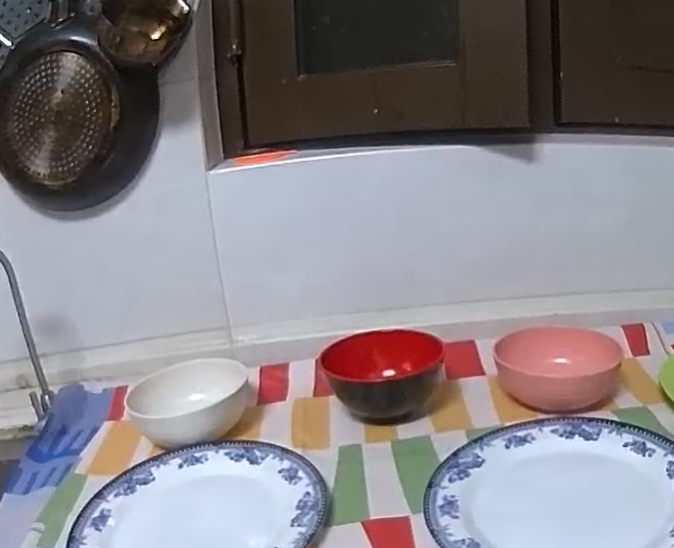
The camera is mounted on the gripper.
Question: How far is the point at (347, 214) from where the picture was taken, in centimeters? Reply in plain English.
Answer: I'd estimate 68.9 cm.

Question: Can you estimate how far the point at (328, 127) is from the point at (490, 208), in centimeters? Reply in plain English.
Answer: Estimated: 20.7 cm.

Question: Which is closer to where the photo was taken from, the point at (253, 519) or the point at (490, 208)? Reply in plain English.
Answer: That's the point at (253, 519).

